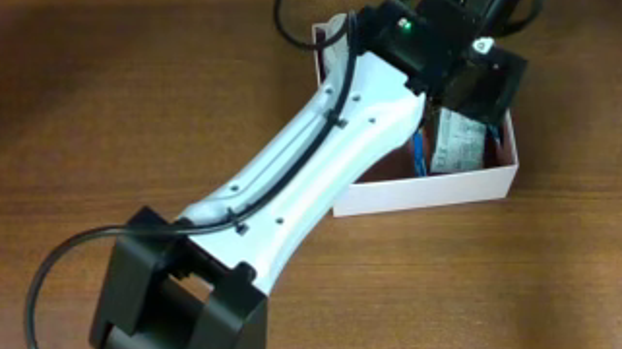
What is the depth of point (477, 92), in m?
0.762
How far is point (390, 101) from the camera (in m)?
0.558
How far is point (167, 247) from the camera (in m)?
0.487
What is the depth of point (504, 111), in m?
0.778
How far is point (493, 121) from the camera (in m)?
0.781
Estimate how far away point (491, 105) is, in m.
0.760
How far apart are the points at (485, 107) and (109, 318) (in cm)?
37.7
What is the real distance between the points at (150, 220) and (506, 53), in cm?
37.5
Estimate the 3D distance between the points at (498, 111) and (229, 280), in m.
0.371
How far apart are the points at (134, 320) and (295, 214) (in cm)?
11.1
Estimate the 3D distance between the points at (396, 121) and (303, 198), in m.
0.086
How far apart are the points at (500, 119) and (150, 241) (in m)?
0.386
